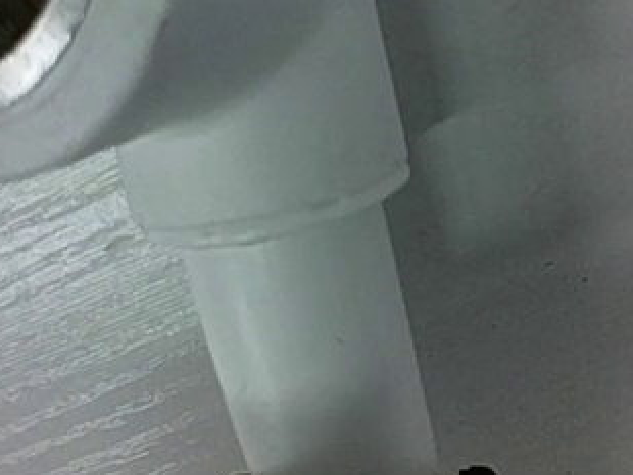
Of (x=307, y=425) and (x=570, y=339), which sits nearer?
(x=307, y=425)

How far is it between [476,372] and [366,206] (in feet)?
0.147

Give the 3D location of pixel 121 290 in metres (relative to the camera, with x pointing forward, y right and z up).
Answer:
(0.105, -0.030, -0.008)

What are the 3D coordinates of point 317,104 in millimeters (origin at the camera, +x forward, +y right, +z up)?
(72, 0, 14)

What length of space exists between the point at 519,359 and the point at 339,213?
0.052 meters

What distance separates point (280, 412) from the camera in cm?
8.2

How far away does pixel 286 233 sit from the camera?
75 mm

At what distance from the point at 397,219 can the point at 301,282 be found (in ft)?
0.101

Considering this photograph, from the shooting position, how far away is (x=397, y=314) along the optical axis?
86mm

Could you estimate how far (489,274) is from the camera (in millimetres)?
107

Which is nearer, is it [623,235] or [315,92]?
[315,92]

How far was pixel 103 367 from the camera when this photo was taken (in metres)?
0.108

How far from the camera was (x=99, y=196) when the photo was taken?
101 millimetres

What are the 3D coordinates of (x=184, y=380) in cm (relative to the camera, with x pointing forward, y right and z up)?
(10.9, -2.1, -2.3)

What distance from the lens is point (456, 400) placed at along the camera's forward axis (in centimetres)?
11.2

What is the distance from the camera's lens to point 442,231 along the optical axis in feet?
0.345

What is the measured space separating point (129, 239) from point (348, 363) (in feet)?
0.134

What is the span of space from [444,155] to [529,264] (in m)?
0.023

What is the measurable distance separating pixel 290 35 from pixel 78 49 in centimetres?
2.7

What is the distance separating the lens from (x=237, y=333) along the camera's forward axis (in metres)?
0.081
